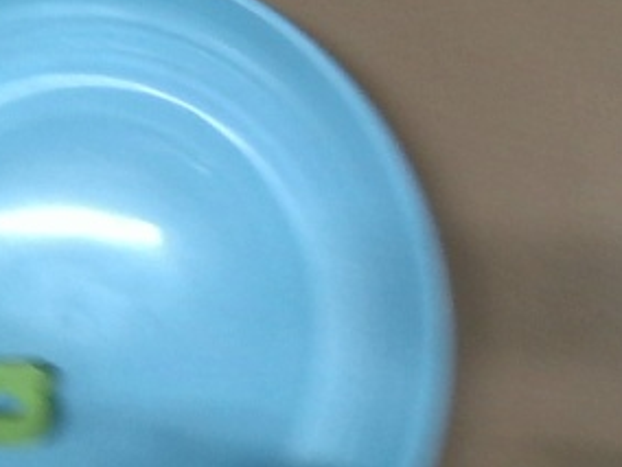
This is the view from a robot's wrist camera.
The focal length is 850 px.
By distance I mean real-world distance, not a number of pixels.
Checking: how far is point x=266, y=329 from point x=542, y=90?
9.5cm

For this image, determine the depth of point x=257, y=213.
22.3cm

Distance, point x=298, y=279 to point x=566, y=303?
7.0cm

